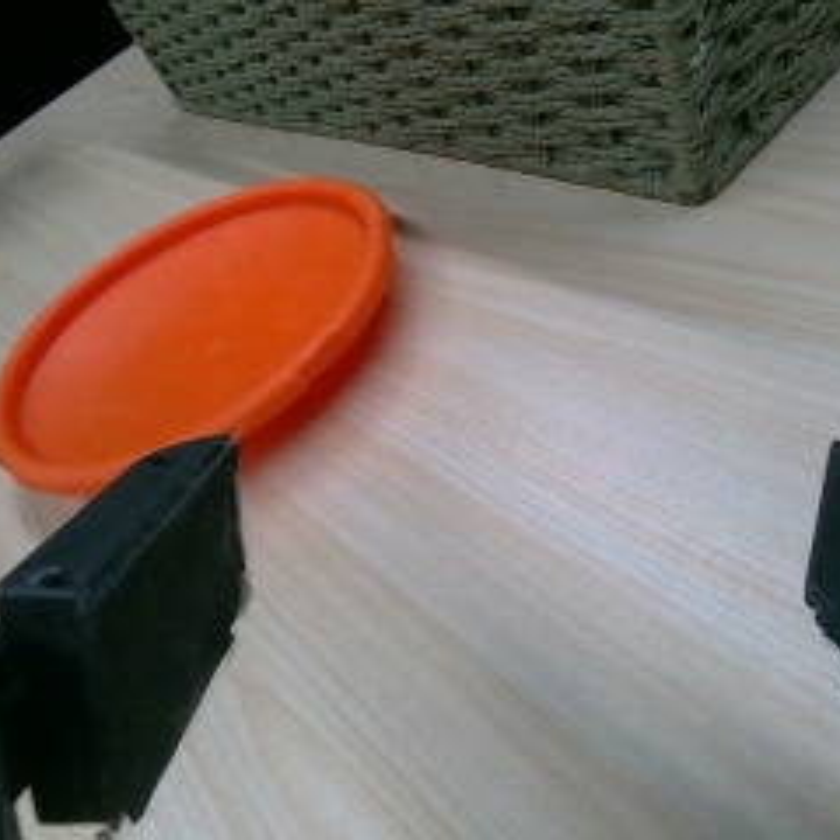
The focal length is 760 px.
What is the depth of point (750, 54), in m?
0.210
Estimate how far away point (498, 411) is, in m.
0.200
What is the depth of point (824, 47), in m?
0.232
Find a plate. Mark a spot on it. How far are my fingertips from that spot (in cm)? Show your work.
Where the fingertips would meet: pixel (510, 464), depth ~ 11.2 cm
Plate: pixel (187, 323), depth ~ 27.8 cm
Forward = object depth - fingertip depth = 27.8 - 11.2 = 16.6 cm
Right of the fingertips ~ -10.5 cm
Down from the fingertips ~ -4.2 cm
Distance = sqrt(forward**2 + right**2 + down**2) = sqrt(16.6**2 + (-10.5)**2 + (-4.2)**2) = 20.1 cm
